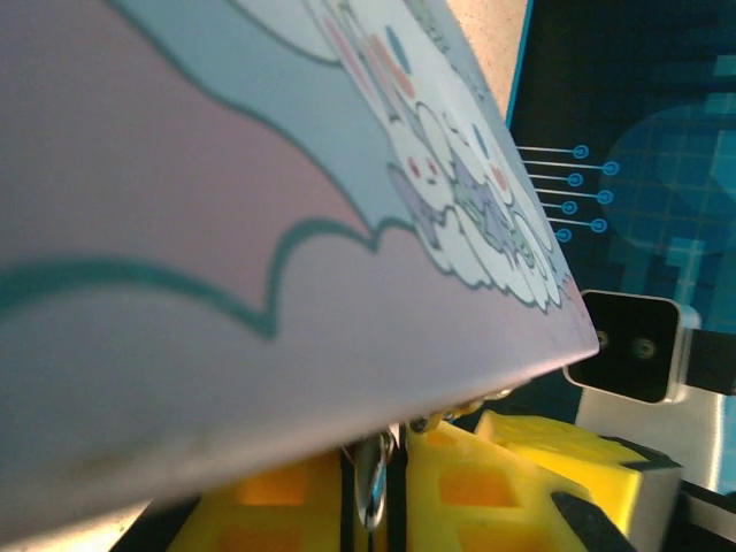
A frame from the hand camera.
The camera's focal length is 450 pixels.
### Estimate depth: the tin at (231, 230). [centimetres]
Around 4.9 cm.

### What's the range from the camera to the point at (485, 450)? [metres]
Around 0.074 m.

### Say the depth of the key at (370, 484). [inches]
Around 2.5 in.

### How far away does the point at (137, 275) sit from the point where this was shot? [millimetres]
Around 40 mm.

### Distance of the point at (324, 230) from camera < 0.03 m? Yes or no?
No.

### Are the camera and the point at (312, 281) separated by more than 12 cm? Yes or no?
No.

